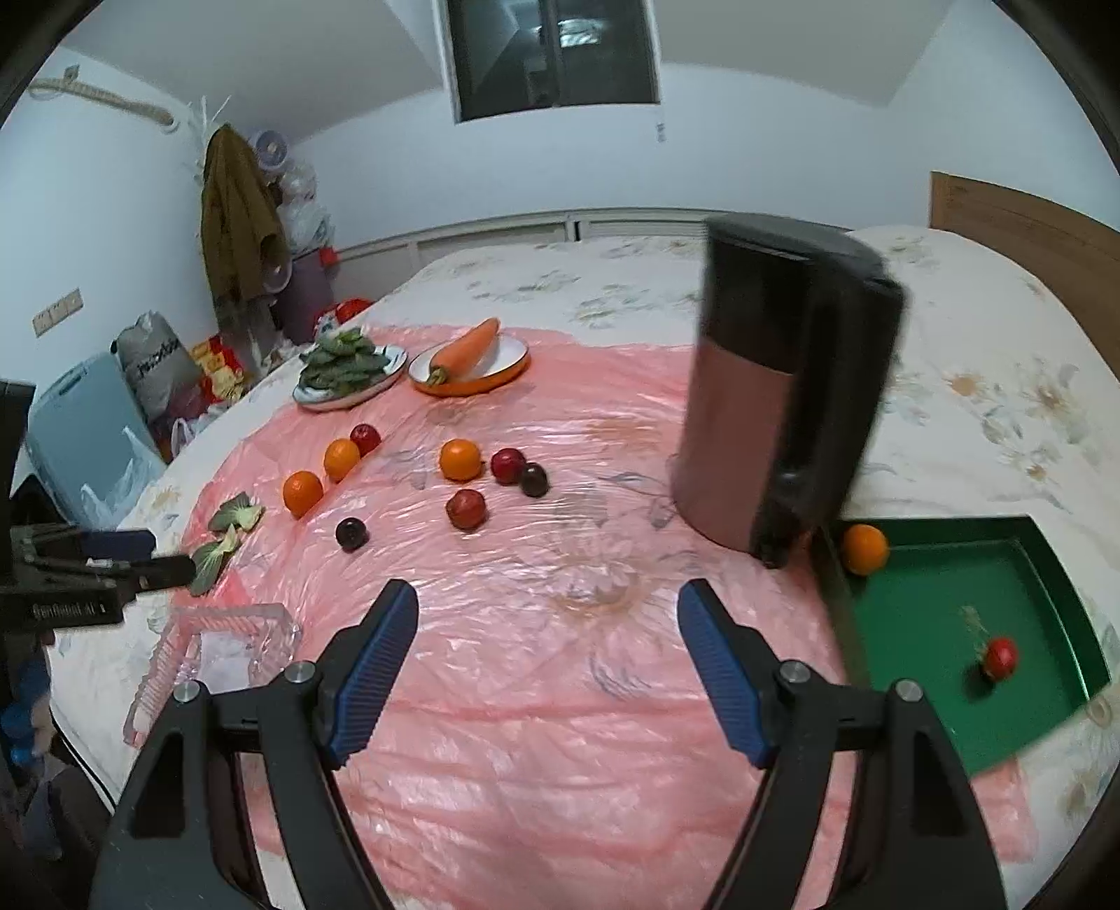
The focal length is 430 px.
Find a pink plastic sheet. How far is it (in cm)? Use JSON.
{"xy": [550, 759], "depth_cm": 18.3}
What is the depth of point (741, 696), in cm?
7.2
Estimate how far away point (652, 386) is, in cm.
48.4
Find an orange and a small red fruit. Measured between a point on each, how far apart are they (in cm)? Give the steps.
Orange: at (460, 459), depth ≈ 39.1 cm
Small red fruit: at (507, 463), depth ≈ 38.1 cm
Gap in the image plane ≈ 4.5 cm
Depth gap = 39.1 - 38.1 = 1.0 cm
Total distance = √(gap in the image plane² + depth gap²) = √(4.5² + 1.0²) = 4.6 cm
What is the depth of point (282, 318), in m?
1.81
